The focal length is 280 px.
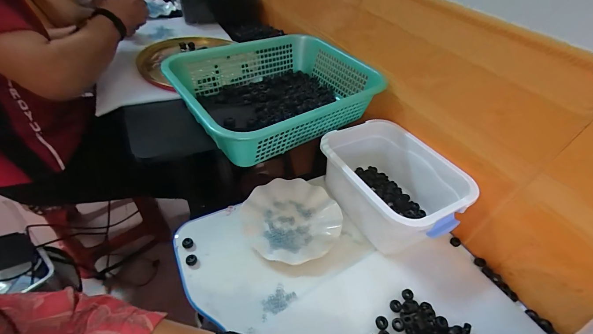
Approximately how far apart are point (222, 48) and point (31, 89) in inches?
14.28

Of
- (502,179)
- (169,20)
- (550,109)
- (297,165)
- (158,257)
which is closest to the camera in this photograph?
(550,109)

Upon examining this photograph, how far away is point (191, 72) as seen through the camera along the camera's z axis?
60.5cm

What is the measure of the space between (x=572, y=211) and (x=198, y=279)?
0.547 m

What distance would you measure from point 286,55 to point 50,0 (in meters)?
1.375

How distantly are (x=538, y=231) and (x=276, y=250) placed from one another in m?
0.406

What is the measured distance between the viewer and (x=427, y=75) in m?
0.522

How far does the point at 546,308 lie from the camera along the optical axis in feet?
1.422

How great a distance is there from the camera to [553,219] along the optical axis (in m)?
0.394

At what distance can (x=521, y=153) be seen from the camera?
1.361 feet

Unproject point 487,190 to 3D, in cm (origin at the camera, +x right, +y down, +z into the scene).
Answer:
(32.9, 4.0, 47.6)

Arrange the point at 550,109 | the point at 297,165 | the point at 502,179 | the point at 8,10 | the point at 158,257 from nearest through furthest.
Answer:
the point at 550,109 → the point at 502,179 → the point at 8,10 → the point at 297,165 → the point at 158,257

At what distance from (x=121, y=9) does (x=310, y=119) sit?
0.641 meters

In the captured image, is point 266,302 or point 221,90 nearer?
point 266,302

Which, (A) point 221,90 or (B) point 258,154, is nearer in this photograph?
(B) point 258,154

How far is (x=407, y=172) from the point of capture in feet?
1.916

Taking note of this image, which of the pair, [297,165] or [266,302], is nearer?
[266,302]

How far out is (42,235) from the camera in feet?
2.447

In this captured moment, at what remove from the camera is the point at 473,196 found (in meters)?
0.439

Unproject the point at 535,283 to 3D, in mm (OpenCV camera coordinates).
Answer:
(382, 186, 441)

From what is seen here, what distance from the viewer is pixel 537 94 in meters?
0.371

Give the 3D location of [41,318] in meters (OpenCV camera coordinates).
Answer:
(-0.243, 0.144, 0.263)

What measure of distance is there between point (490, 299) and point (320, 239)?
0.297 m
